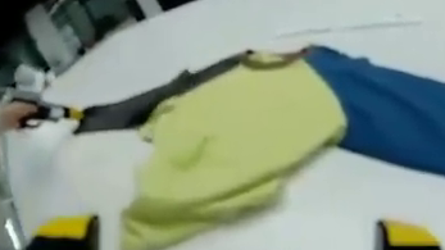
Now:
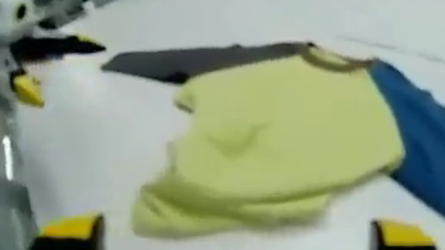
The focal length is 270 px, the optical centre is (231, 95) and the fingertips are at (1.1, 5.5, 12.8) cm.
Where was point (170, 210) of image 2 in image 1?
[146, 228]
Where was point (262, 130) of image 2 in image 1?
[212, 140]
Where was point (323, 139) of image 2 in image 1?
[268, 131]
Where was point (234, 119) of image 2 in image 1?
[188, 138]
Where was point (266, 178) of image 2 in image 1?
[219, 179]
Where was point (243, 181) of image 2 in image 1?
[200, 187]
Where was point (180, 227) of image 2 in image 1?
[156, 241]
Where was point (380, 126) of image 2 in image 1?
[320, 104]
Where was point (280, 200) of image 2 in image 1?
[233, 194]
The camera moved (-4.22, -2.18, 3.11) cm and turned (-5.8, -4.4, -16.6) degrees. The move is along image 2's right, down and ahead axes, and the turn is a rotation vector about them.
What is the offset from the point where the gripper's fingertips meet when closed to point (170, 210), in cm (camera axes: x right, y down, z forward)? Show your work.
Same point in image 1: (146, 228)
Lens distortion: too large to triangulate
Depth ≈ 22.5 cm
Right of the camera ≈ -5.6 cm
Down from the camera ≈ 10.4 cm
Offset = (right, down, depth) − fingertips = (-5.6, 10.4, 22.5) − (1.1, 5.5, 12.8) = (-6.7, 4.9, 9.7) cm
Would closing now pinch that exact spot? no
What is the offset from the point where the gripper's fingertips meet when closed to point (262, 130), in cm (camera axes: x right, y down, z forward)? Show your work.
Same point in image 1: (212, 140)
Lens distortion: small
Corrected for the turn = (212, 140) rotated by (5.8, 4.4, 16.6) degrees = (225, 108)
Parallax in x = 225 − 262 = -37 px
Pixels from centre = 225 − 231 = -6 px
Depth = (focal length × move right − pixels from centre × move ahead) ÷ parallax = (270 × (-4.22) − (-6) × 3.11) ÷ (-37) = (-1139.4 − (-18.66)) ÷ (-37) = -1120.74 ÷ (-37) = 30.3 cm
Right of the camera = (x − centre x) × depth ÷ focal length = (262 − 231) × 30.3 ÷ 270 = 3.5 cm
Down from the camera = (y − centre y) × depth ÷ focal length = (130 − 95) × 30.3 ÷ 270 = 3.9 cm
Offset = (right, down, depth) − fingertips = (3.5, 3.9, 30.3) − (1.1, 5.5, 12.8) = (2.4, -1.6, 17.5) cm
Would closing now pinch that exact spot? no
